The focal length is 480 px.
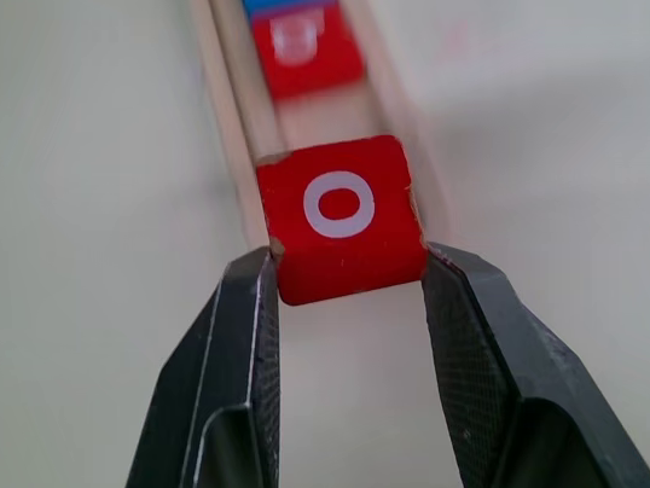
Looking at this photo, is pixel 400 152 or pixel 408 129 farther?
pixel 408 129

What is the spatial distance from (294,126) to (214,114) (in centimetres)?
2.7

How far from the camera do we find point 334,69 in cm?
14.8

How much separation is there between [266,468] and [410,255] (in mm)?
49

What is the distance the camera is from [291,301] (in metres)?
0.099

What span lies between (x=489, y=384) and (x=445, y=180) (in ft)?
0.303

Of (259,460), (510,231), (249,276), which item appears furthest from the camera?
(510,231)

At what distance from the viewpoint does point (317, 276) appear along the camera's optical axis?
9.6 centimetres

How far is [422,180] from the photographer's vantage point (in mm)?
146

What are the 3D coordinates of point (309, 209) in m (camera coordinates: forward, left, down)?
(0.097, 0.003, -0.007)

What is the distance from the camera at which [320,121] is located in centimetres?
15.0

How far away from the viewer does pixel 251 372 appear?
6.3cm

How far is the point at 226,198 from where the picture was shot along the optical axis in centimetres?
14.6

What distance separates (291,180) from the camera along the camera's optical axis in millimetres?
99

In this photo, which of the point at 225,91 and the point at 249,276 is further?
the point at 225,91

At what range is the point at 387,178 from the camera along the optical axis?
0.099 m

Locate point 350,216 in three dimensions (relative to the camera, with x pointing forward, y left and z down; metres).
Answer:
(0.096, -0.005, -0.006)

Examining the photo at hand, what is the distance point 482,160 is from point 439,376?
0.263 ft

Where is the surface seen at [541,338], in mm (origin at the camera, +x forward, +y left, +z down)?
(66, -29, 13)

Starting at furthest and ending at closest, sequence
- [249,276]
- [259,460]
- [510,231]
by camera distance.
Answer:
[510,231]
[249,276]
[259,460]

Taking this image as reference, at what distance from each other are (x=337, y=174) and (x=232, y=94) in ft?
0.235

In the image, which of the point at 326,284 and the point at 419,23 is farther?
the point at 419,23

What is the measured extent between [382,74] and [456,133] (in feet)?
0.101
